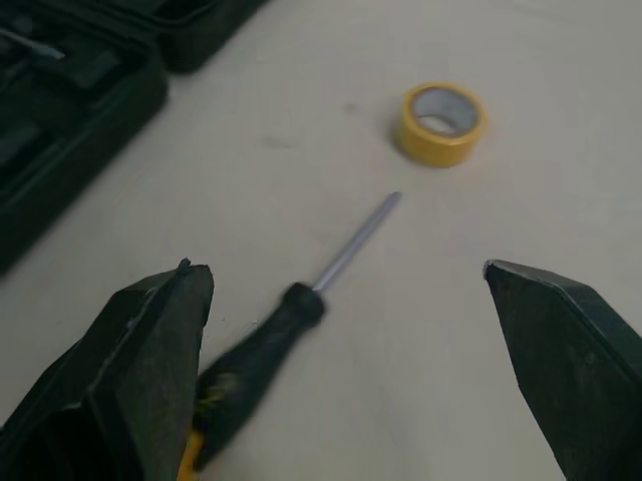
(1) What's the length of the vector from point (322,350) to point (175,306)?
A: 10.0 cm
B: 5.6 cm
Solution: A
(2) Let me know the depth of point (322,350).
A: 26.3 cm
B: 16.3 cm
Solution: B
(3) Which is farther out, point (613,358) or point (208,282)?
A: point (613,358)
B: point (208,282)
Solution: B
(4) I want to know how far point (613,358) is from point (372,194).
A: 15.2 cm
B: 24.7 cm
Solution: A
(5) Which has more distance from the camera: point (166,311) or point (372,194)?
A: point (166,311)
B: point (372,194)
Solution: B
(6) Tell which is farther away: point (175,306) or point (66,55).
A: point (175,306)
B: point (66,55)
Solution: B
